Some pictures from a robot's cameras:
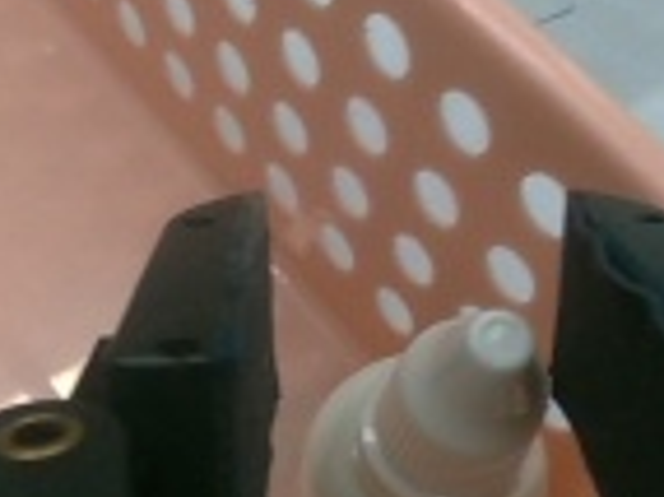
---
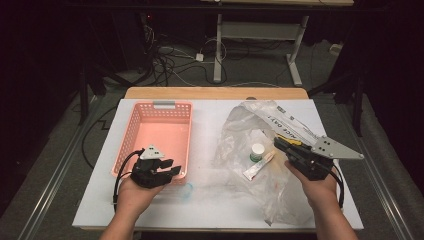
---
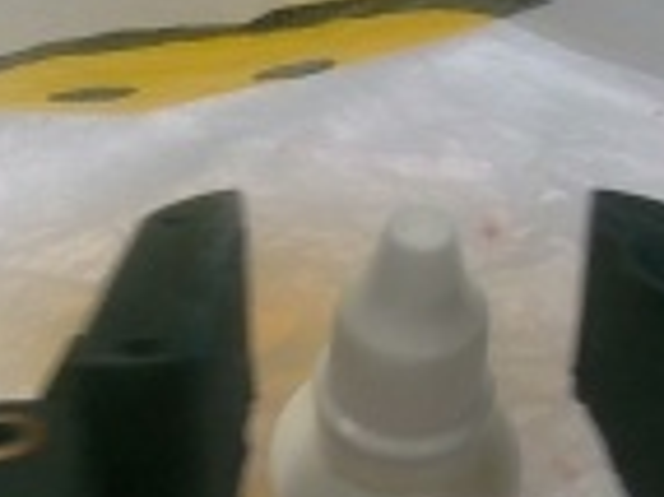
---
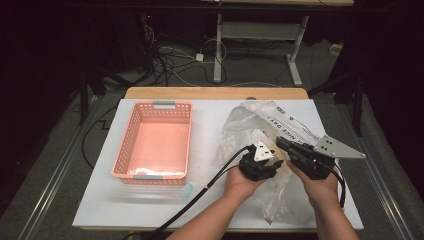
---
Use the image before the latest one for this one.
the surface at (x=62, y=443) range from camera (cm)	7
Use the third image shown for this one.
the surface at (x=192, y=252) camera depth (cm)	9
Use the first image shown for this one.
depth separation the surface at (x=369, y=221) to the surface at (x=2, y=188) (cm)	4
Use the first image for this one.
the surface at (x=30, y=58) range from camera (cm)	21
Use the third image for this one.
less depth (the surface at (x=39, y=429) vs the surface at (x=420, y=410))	surface at (x=39, y=429)
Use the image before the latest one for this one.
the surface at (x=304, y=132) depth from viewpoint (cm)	25
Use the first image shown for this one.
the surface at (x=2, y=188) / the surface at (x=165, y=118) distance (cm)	3
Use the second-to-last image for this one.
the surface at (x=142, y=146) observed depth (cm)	24
